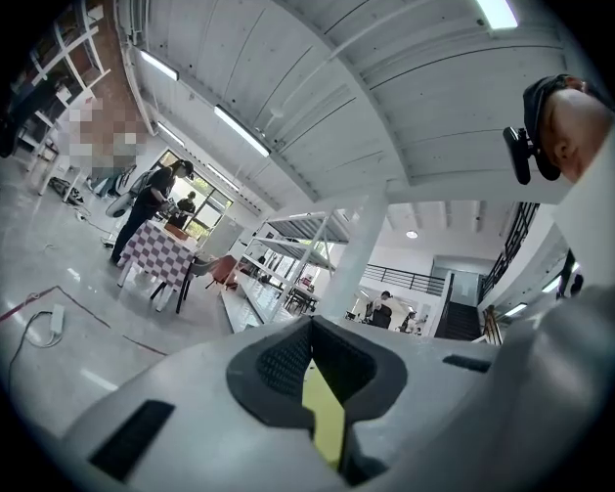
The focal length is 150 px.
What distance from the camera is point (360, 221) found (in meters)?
1.896

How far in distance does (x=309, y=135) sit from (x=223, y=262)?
2.851 meters

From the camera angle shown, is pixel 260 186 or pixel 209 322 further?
pixel 260 186

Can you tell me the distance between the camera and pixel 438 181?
1353mm

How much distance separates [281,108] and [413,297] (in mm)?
7879

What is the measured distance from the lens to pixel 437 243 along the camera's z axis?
5862mm

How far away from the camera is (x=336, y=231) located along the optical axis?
6.337ft

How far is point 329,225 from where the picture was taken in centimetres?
188.8

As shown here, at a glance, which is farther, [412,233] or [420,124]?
[412,233]

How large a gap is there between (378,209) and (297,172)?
186.9cm

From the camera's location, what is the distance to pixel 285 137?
2.141 m

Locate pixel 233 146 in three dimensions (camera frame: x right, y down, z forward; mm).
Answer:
(-1779, -2377, 2908)

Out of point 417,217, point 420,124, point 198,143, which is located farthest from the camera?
point 417,217

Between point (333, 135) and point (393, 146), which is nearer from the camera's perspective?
point (393, 146)

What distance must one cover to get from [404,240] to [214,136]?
354.78 inches

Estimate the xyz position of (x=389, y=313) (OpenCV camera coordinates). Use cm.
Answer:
(154.7, 128.4, 244.7)

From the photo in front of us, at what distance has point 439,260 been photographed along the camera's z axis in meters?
6.133

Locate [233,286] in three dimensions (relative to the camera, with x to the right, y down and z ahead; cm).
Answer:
(-186.7, 101.4, 343.4)

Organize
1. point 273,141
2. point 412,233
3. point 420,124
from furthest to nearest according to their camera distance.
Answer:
point 412,233 > point 273,141 > point 420,124

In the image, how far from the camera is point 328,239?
233.7cm

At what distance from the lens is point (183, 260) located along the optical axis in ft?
4.066

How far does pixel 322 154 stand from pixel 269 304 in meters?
2.445

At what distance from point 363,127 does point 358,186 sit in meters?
1.049
